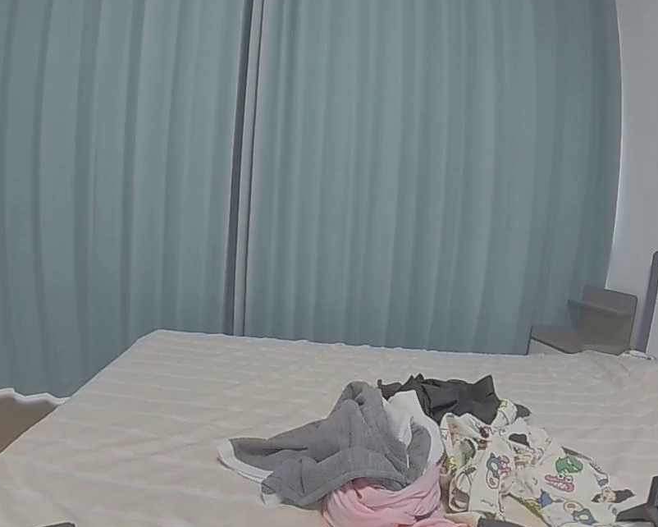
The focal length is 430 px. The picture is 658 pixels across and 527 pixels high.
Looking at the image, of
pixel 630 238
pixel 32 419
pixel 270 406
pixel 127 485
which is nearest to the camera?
pixel 127 485

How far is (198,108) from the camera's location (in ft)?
5.116

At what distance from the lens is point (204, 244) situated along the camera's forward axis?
1597 millimetres

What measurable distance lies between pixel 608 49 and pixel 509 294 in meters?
1.332

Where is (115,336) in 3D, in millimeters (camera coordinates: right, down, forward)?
(-873, 289, 1583)

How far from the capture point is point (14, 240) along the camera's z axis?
4.895ft

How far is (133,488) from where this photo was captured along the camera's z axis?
50.5 centimetres

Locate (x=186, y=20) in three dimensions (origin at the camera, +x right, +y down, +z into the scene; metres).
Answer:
(-0.535, -0.982, 1.526)

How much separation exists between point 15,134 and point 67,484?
1.605 m

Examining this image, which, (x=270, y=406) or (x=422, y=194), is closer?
(x=270, y=406)

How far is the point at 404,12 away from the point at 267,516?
6.053ft

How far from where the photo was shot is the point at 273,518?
0.489 metres

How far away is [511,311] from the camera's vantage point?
183.0 centimetres

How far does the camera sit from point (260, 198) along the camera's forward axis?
161.9 cm

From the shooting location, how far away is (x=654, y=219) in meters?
1.648

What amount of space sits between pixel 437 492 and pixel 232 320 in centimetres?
123.9

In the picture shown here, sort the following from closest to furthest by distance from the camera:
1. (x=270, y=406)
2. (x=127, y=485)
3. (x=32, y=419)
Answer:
(x=127, y=485) → (x=270, y=406) → (x=32, y=419)

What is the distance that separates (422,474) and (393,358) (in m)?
0.825

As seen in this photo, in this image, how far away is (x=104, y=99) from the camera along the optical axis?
1.506 m

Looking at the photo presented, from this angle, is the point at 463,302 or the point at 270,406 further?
the point at 463,302

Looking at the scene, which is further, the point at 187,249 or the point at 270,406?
the point at 187,249

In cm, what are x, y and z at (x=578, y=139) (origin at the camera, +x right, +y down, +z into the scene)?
(117.1, -59.7, 185.2)

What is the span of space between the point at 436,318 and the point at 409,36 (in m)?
1.169
